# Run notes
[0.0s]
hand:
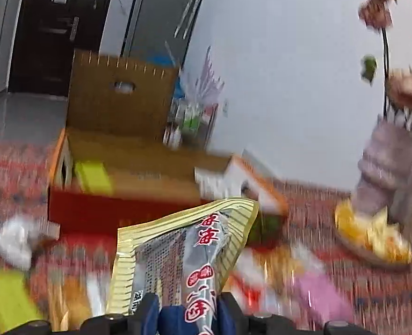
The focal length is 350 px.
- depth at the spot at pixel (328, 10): 119.7 centimeters
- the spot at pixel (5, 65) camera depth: 378.2 centimeters
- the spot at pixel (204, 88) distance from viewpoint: 239.3 centimeters
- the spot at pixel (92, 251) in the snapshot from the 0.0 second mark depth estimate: 37.4 centimeters
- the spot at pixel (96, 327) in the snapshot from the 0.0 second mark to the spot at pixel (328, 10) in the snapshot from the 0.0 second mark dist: 138.3 centimeters
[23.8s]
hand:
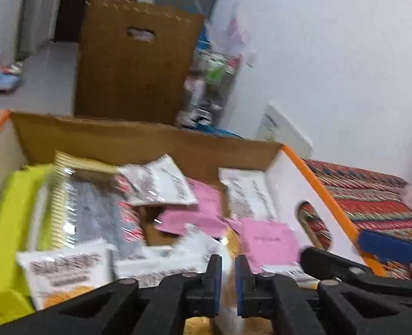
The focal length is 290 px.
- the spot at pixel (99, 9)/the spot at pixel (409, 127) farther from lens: the spot at pixel (99, 9)
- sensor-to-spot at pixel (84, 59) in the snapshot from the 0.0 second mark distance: 113.2 centimeters
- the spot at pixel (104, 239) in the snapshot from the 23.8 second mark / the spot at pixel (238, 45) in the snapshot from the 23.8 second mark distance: 179.5 centimeters
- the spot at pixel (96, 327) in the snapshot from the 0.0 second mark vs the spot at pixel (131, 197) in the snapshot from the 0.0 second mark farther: the spot at pixel (131, 197) in the snapshot from the 0.0 second mark
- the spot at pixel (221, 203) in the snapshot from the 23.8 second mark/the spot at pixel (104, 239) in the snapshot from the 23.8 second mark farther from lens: the spot at pixel (221, 203) in the snapshot from the 23.8 second mark
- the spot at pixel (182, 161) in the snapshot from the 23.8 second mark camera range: 31.5 centimeters
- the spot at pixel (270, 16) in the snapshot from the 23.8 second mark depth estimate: 140.5 centimeters
